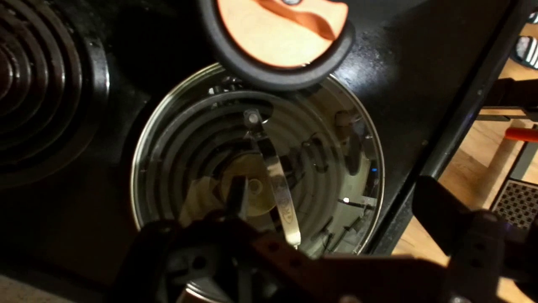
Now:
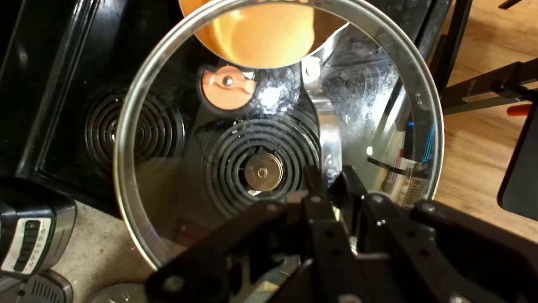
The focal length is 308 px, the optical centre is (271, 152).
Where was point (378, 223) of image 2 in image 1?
on the gripper
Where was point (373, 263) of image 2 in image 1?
on the gripper
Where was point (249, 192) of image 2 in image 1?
hidden
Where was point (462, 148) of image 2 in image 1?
hidden
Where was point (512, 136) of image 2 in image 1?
hidden
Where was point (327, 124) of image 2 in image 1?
moved
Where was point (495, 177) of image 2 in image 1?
hidden
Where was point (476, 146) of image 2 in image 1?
hidden
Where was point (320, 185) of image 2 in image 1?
on the gripper
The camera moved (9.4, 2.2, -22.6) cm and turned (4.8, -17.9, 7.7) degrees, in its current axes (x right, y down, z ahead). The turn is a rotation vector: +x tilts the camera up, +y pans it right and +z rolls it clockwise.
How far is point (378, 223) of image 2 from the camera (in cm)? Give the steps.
In image 1: it moves with the camera, so can't triangulate
Depth ≈ 10.8 cm
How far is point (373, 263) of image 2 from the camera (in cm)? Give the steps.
In image 1: it moves with the camera, so can't triangulate
Depth ≈ 9.3 cm
